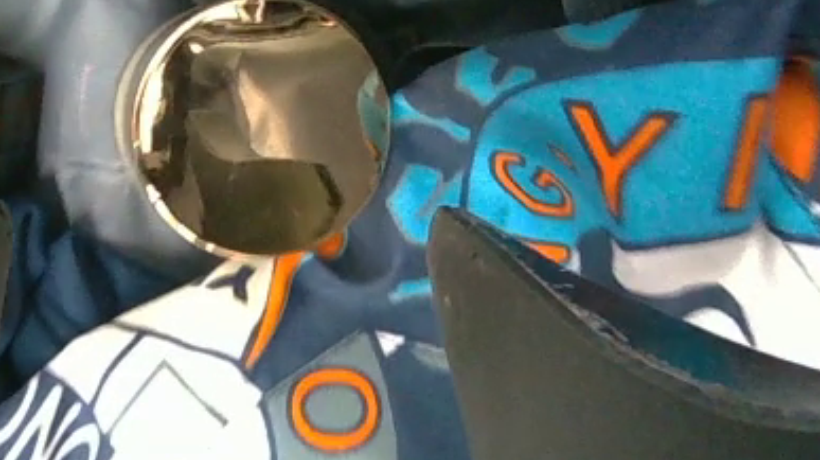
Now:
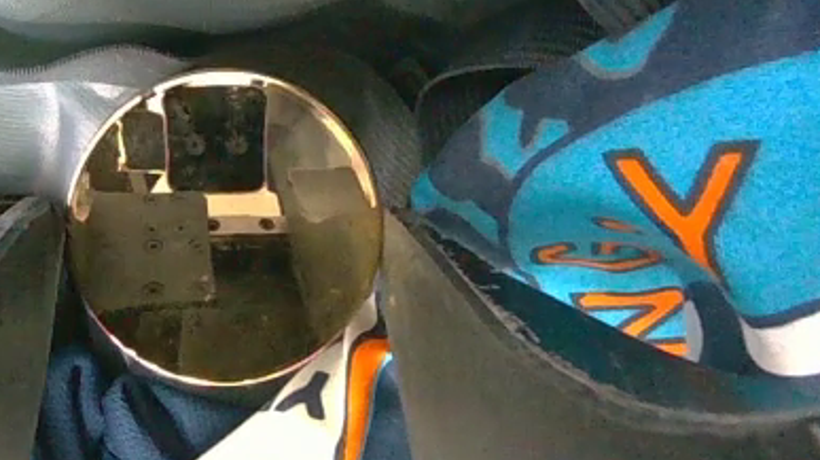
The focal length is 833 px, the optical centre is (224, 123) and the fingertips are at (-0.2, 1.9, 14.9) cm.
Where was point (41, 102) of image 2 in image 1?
out of view
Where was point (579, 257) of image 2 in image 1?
[523, 168]
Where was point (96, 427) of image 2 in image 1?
[37, 268]
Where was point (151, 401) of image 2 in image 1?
[92, 258]
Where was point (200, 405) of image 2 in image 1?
[135, 270]
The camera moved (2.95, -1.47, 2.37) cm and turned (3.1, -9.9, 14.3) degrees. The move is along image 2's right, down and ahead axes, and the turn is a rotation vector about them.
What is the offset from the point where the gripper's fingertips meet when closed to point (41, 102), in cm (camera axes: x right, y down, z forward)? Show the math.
Match in image 1: out of view, so can't triangulate
Estimated depth ≈ 19.8 cm
Right of the camera = (x − centre x) × depth ÷ focal length = (41 − 224) × 19.8 ÷ 833 = -4.3 cm
Down from the camera = (y − centre y) × depth ÷ focal length = (102 − 123) × 19.8 ÷ 833 = -0.5 cm
Offset = (right, down, depth) − fingertips = (-4.3, -0.5, 19.8) − (-0.2, 1.9, 14.9) = (-4.1, -2.4, 4.9) cm
Between the fingers? no
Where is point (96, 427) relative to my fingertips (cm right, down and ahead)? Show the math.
Match in image 1: (37, 268)
Lens distortion: small
Corrected for the turn = (37, 268) rotated by (-3.1, 9.9, -14.3) degrees = (228, 335)
Shift in x = 228 − 96 = 132 px
Pixels from centre = 228 − 224 = 4 px
Depth = (focal length × move right − pixels from centre × move ahead) ÷ shift = (833 × 2.95 − 4 × 2.37) ÷ 132 = (2457.35 − 9.48) ÷ 132 = 2447.87 ÷ 132 = 18.5 cm
Right of the camera = (x − centre x) × depth ÷ focal length = (96 − 224) × 18.5 ÷ 833 = -2.8 cm
Down from the camera = (y − centre y) × depth ÷ focal length = (427 − 123) × 18.5 ÷ 833 = 6.8 cm
Offset = (right, down, depth) − fingertips = (-2.8, 6.8, 18.5) − (-0.2, 1.9, 14.9) = (-2.6, 4.9, 3.6) cm
Between the fingers? no
